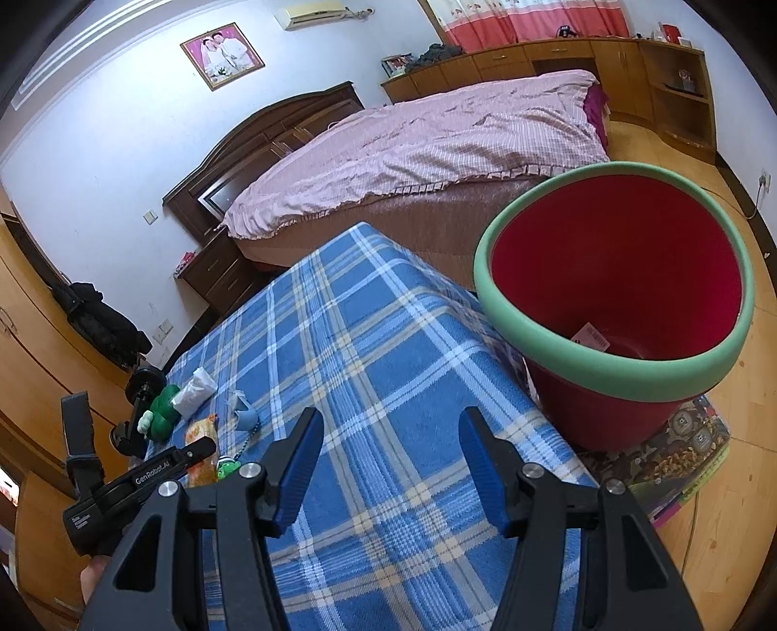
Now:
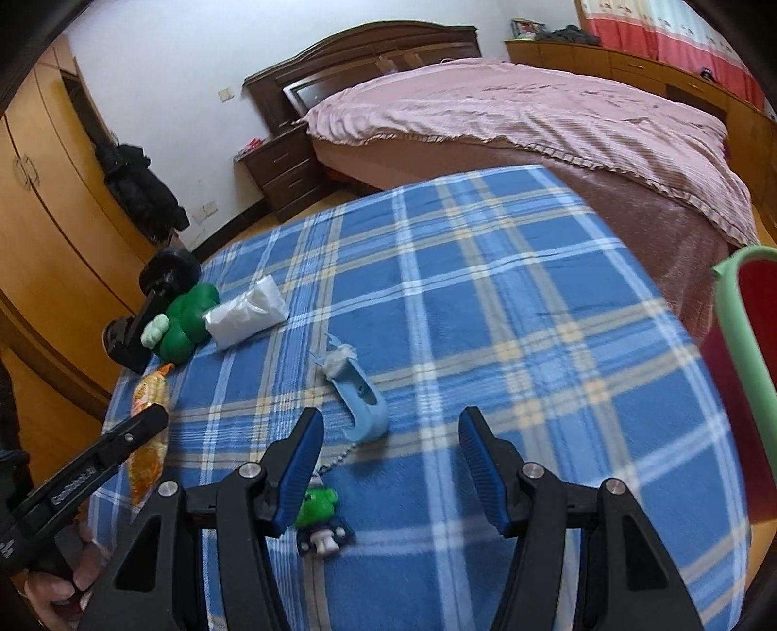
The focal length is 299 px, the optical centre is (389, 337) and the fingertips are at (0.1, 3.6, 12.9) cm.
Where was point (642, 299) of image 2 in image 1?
[398, 296]
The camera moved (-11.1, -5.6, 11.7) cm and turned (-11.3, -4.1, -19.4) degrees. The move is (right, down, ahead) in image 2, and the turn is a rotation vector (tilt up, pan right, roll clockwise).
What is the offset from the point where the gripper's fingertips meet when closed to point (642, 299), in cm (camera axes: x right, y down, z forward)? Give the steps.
Same point in image 1: (398, 296)
Lens distortion: too large to triangulate
Estimated depth ~ 13.6 cm
Right of the camera ~ 15.8 cm
Down from the camera ~ -2.4 cm
Offset = (right, down, depth) - fingertips = (15.8, -2.4, 13.6) - (0.1, 3.6, 12.9) = (15.7, -6.0, 0.7) cm
Between the fingers? no
